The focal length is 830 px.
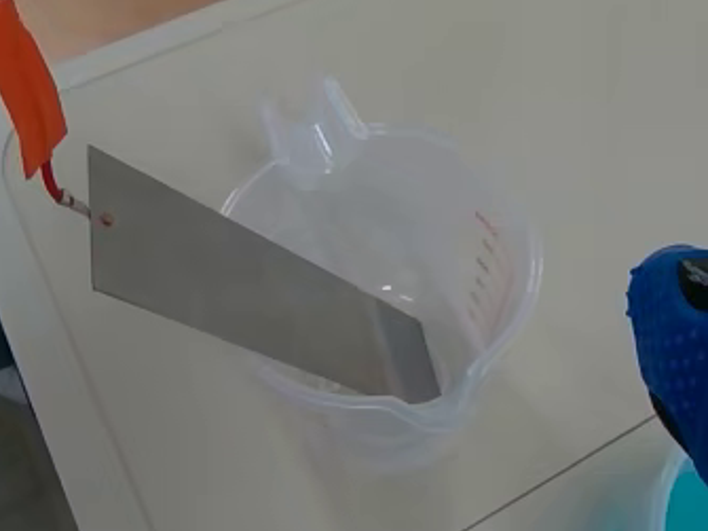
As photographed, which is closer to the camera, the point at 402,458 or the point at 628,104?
the point at 402,458

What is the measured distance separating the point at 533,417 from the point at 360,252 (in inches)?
3.42

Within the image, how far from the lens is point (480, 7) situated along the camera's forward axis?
40.3cm

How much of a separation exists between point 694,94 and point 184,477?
0.911 feet

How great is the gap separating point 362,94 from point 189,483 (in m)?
0.187

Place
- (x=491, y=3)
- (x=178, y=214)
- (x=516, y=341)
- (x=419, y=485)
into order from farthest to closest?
(x=491, y=3) > (x=516, y=341) > (x=419, y=485) > (x=178, y=214)

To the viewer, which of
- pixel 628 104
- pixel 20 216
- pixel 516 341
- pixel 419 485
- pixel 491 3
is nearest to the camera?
pixel 419 485

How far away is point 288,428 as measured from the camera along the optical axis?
29.9cm

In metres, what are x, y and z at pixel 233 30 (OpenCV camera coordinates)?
(-0.057, -0.112, 0.394)

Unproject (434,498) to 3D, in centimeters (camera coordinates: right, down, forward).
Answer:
(2.8, 8.0, 28.6)

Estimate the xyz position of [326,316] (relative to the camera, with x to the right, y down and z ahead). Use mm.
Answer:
(-8, 16, 257)

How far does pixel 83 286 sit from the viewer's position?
0.327 metres

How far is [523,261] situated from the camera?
24.4 cm

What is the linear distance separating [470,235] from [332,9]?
0.180 m

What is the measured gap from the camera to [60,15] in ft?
2.330

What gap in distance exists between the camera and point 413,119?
36.9cm

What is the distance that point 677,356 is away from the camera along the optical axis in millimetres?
102

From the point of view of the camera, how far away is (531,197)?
0.349 m

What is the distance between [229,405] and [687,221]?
20.1cm

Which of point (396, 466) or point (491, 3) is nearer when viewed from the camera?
point (396, 466)

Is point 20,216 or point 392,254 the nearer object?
point 392,254

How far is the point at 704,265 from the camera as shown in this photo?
0.103 m
